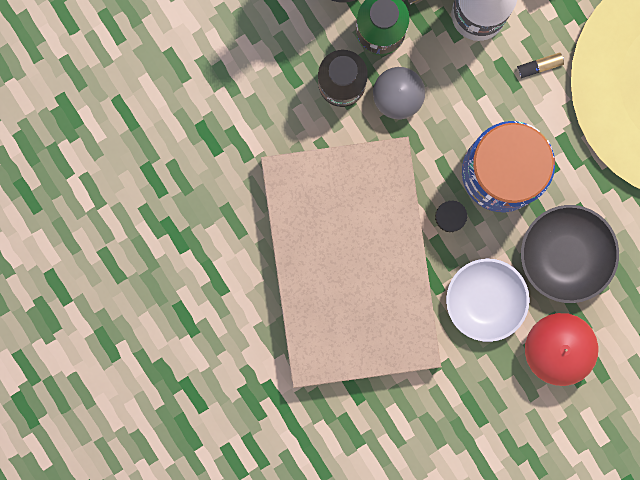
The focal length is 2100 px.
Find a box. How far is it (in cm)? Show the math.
Position in the image: (350, 262)
Edge pixels: (334, 147), (367, 377)
Size in pixels = √((367 - 334)² + (377 - 147)²) = 232 px
Actual size ≈ 24.9 cm
Distance = focal length × actual size / size in pixels = 2100 × 24.9 / 232 = 225.4 cm
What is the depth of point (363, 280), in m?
2.25
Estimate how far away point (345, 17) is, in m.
2.30
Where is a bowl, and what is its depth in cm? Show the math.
Position in the image: (487, 300)
Edge pixels: (446, 300), (528, 300)
Size in pixels = 528 - 446 = 82 px
Actual size ≈ 8.9 cm
Distance = focal length × actual size / size in pixels = 2100 × 8.9 / 82 = 227.9 cm
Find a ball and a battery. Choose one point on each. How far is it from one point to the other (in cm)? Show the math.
Ball: pixel (399, 93), depth ≈ 223.9 cm
Battery: pixel (540, 65), depth ≈ 228.2 cm
Gap across the image ≈ 15.9 cm
Depth gap = 228.2 - 223.9 = 4.3 cm
Straight-line distance = √(gap across the image² + depth gap²) = √(15.9² + 4.3²) = 16.5 cm
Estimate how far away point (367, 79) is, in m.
2.30
